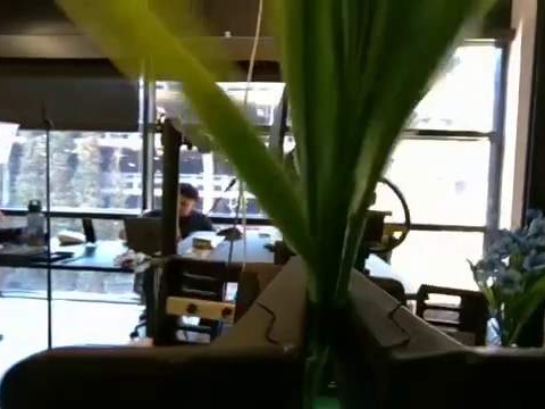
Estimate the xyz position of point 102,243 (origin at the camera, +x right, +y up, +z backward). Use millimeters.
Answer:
(-1103, -256, -2422)

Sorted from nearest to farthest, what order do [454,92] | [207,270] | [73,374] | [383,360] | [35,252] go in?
[73,374], [383,360], [207,270], [35,252], [454,92]

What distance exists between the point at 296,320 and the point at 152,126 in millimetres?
3247

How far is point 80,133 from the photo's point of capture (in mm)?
3126

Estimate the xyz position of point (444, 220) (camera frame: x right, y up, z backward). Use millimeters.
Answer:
(1462, -140, -3058)

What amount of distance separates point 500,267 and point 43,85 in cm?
358.6

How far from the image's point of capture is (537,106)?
54.4 cm

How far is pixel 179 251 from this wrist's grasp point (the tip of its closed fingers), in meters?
1.055

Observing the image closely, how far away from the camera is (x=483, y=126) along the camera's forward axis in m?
2.951

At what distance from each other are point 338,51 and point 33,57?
12.395ft

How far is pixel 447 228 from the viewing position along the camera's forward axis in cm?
304.0

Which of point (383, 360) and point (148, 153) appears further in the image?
point (148, 153)

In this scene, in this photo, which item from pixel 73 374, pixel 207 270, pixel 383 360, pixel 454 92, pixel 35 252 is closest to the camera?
pixel 73 374

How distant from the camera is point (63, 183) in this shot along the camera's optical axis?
3169 millimetres

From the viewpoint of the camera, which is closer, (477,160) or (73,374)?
(73,374)

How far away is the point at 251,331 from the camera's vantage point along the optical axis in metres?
0.063

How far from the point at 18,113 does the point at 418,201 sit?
3445 mm

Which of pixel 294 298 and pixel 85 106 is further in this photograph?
pixel 85 106

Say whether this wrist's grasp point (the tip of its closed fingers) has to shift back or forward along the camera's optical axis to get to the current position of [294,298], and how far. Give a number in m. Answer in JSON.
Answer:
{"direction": "back", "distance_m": 0.034}

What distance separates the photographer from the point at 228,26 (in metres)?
2.859

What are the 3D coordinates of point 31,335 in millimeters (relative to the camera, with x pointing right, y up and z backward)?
(-1753, -955, -2703)

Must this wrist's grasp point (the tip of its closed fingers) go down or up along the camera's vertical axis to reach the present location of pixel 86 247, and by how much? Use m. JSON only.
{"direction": "down", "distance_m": 0.244}

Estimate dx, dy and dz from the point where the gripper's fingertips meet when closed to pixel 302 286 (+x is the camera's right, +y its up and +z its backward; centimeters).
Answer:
(-0.7, 0.2, 2.7)

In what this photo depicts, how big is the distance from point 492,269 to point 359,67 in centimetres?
51.3

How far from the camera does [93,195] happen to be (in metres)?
3.162

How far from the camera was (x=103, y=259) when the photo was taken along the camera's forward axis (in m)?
2.100

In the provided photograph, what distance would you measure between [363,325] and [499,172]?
136.49 inches
